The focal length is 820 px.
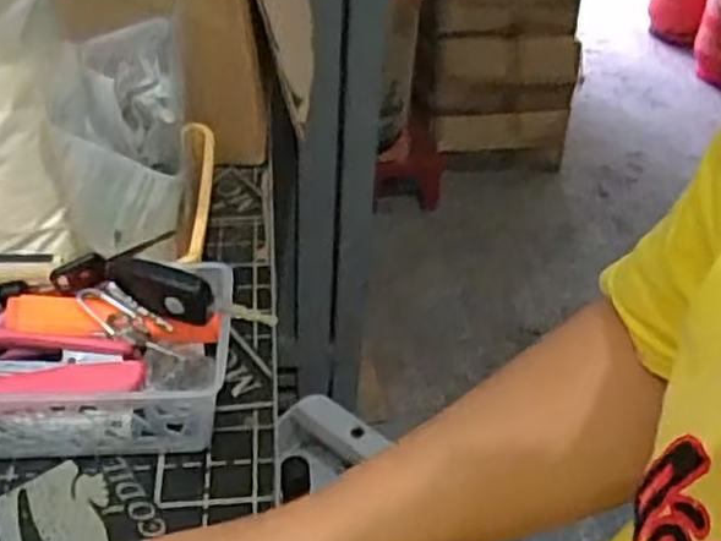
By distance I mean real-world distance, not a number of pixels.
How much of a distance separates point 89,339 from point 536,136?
2.227m

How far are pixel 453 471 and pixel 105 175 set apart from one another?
315 mm

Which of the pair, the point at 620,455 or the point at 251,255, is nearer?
the point at 620,455

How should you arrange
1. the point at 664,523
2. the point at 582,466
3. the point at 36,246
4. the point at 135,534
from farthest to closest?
the point at 36,246 → the point at 135,534 → the point at 582,466 → the point at 664,523

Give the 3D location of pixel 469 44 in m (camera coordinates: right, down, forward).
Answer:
(0.312, -0.631, 2.346)

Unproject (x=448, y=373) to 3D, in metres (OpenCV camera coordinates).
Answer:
(0.218, 0.255, 1.985)

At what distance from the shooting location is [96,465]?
1.556ft

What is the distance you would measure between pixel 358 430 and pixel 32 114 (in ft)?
2.713

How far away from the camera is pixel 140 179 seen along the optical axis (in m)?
0.541

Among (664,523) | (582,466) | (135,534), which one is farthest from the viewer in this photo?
(135,534)

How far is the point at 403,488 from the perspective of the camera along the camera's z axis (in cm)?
33.8

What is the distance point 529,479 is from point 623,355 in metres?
0.076

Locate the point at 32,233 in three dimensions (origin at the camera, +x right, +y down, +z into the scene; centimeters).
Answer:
(-23.1, -2.5, 60.1)

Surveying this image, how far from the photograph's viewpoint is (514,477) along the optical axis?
34.7 centimetres

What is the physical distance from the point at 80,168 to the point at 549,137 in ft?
7.194

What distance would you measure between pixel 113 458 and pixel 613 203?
228.5cm

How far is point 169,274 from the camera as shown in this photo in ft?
1.613

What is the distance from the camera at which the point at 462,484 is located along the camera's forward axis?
0.341 m

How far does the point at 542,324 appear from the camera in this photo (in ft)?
6.689

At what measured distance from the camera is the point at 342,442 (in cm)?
134.0

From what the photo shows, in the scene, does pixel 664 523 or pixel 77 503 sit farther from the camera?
pixel 77 503

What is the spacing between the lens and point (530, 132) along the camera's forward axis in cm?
253.3

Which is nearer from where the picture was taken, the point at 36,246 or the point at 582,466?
the point at 582,466
